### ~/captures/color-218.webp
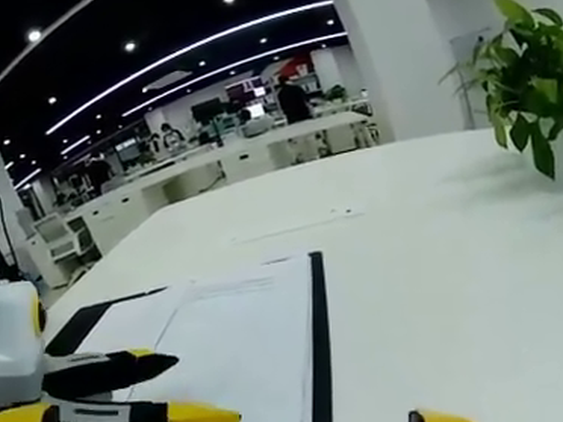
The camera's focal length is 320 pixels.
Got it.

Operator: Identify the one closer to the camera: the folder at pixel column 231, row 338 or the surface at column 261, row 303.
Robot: folder at pixel column 231, row 338
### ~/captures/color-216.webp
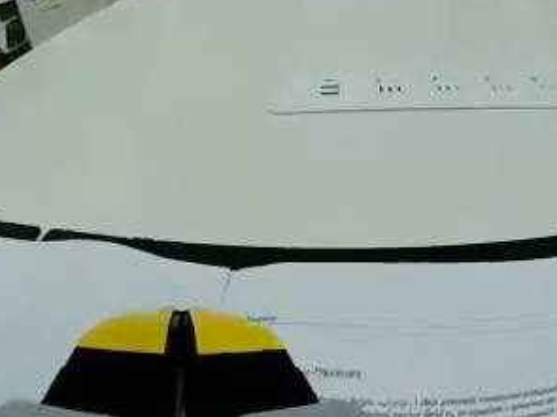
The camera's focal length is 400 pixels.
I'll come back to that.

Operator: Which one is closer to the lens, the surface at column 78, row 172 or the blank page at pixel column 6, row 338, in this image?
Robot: blank page at pixel column 6, row 338
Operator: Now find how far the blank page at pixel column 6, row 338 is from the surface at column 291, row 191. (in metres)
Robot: 0.14
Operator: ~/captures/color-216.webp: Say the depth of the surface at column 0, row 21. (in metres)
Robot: 2.11
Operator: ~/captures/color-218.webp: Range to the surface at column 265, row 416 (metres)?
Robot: 0.20
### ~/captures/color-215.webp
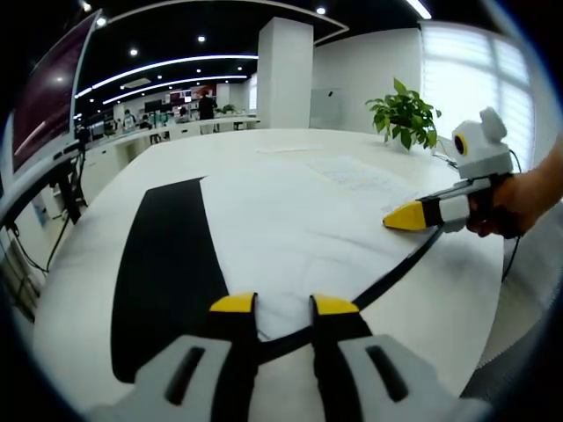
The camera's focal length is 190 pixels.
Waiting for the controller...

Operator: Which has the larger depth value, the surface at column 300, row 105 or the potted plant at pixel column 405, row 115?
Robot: surface at column 300, row 105
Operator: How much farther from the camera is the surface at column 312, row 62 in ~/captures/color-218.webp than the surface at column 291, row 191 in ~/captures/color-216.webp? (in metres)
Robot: 6.19
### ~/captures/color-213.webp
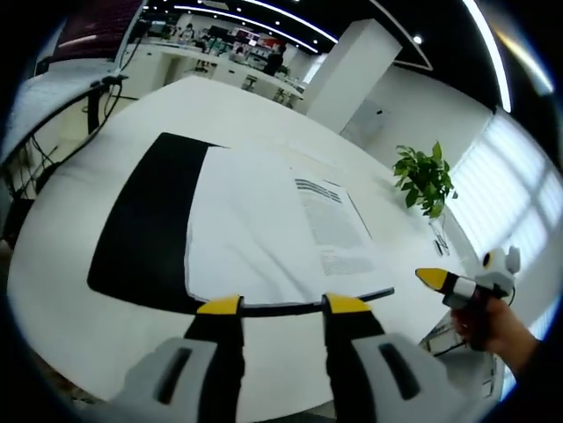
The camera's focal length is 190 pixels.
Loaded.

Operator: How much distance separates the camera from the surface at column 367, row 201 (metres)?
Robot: 0.55
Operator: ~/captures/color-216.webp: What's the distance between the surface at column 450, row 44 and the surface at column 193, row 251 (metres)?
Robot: 0.29
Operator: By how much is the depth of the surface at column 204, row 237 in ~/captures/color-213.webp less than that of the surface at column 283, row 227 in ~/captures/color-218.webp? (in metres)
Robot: 0.40
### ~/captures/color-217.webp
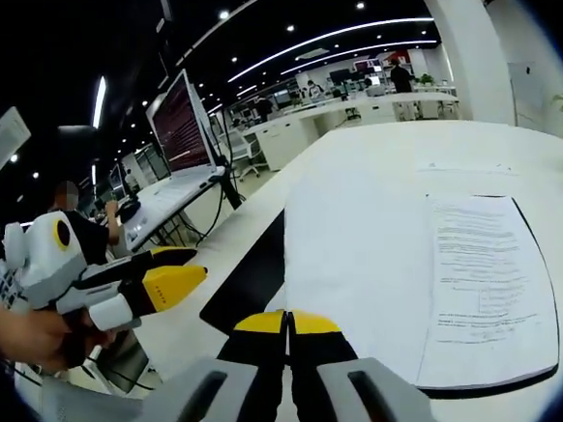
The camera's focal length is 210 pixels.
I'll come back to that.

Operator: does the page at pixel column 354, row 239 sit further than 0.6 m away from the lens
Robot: no
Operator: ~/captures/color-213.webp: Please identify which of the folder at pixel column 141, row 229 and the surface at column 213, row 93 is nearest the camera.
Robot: folder at pixel column 141, row 229
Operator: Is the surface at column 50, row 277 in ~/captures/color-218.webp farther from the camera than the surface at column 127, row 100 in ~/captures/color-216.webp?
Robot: yes
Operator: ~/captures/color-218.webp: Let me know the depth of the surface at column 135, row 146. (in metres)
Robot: 5.38
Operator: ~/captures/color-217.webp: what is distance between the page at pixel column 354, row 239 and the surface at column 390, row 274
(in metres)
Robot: 0.09
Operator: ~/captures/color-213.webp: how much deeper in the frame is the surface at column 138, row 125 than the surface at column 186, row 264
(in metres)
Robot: 0.10
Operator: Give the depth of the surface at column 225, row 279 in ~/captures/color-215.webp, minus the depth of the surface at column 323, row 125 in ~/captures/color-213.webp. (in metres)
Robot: -2.59
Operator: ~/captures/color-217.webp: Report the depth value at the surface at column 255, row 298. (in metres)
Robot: 0.26
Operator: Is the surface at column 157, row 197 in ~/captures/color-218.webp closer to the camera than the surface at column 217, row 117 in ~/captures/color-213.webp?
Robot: no
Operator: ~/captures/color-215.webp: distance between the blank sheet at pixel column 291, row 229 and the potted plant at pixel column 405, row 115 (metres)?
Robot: 0.84
